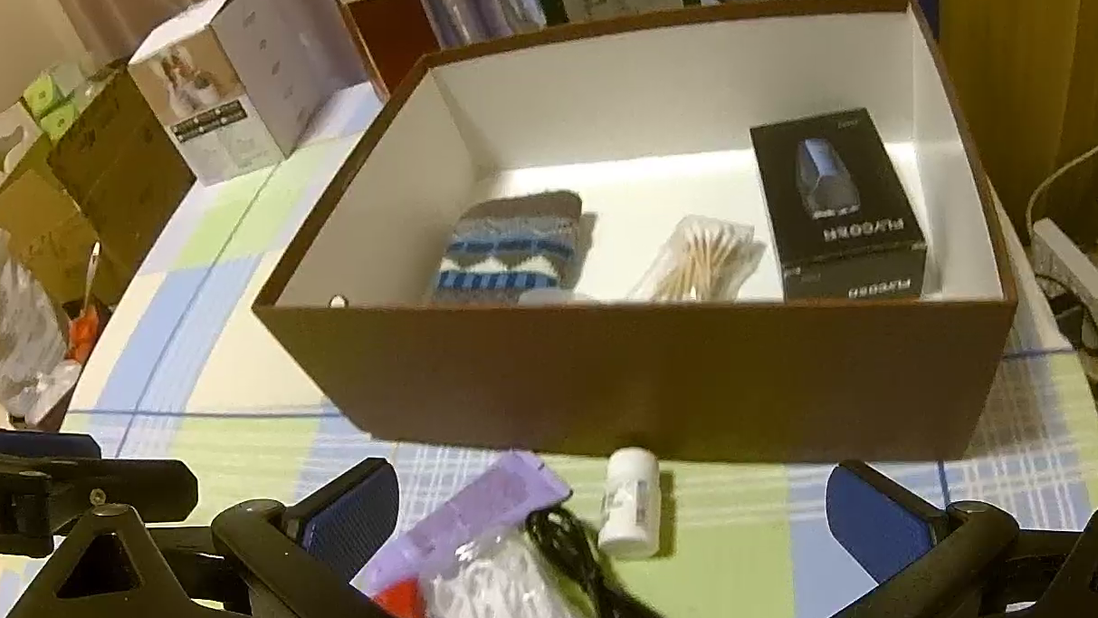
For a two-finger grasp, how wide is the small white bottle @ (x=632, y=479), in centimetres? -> 2.6 centimetres.
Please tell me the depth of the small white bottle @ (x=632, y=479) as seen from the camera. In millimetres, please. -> 303 millimetres.
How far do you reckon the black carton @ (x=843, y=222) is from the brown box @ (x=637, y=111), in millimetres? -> 182 millimetres.
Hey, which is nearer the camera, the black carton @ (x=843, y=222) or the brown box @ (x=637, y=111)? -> The black carton.
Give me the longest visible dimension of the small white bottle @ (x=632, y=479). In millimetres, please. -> 53 millimetres.
